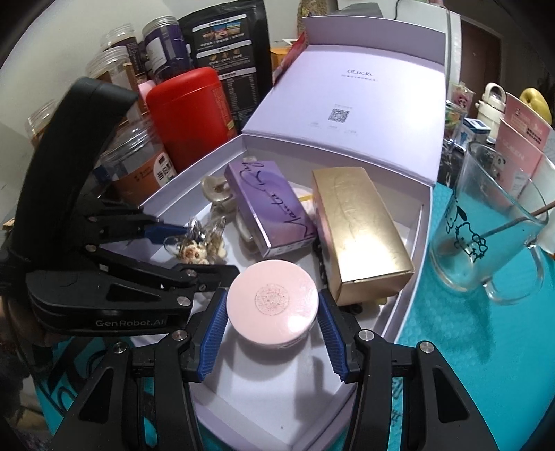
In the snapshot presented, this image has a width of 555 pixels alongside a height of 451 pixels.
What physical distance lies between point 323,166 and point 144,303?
195mm

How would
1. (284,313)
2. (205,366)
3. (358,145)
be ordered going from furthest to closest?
(358,145)
(284,313)
(205,366)

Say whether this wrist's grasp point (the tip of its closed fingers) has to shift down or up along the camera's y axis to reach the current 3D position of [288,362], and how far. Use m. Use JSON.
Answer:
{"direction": "down", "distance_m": 0.049}

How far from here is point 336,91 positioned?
0.654 feet

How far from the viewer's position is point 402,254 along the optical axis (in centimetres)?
10.4

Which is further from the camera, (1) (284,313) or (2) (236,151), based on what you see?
(2) (236,151)

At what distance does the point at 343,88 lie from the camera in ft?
0.645

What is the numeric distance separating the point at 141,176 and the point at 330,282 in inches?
8.77

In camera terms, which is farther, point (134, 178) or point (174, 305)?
point (134, 178)

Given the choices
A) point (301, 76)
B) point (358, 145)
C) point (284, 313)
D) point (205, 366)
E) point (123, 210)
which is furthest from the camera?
point (301, 76)

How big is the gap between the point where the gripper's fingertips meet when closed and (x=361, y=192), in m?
0.092

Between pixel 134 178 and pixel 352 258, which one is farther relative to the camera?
pixel 134 178

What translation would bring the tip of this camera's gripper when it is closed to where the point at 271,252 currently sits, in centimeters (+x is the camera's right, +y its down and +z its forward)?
(-0.2, -2.5, 2.5)

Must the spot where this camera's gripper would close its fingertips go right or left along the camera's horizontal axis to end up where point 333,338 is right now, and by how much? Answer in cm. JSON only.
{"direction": "right", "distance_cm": 2.4}

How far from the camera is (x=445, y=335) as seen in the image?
116mm

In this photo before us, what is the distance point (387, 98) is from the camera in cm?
17.2

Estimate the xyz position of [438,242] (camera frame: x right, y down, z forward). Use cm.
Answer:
(14.2, 0.5, 14.2)

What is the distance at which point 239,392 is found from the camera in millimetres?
117

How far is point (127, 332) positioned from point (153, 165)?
0.652ft

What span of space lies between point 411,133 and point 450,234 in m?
0.103

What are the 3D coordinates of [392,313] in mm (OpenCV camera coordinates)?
(72, 46, 108)

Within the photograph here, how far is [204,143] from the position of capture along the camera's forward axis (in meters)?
0.234

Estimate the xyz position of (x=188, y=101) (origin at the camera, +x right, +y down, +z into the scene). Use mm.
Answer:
(-96, -153, 193)

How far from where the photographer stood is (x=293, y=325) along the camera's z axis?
0.319 feet

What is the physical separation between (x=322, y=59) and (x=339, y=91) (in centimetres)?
9.0

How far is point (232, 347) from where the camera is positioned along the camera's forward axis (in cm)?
13.9

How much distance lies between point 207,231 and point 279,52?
1.538 ft
